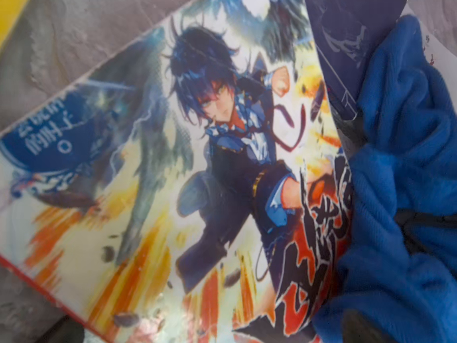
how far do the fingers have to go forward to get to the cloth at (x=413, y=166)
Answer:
Approx. 9.0 centimeters.
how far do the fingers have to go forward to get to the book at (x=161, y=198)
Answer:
Approx. 2.3 centimeters.
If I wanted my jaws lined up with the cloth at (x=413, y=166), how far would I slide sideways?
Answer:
Looks like 12.6 centimeters right.
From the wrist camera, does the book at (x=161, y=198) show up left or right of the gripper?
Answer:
Left, judging by the image.
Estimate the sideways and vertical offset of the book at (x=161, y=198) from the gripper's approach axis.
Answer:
It's 1.9 centimeters left and 3.5 centimeters up.
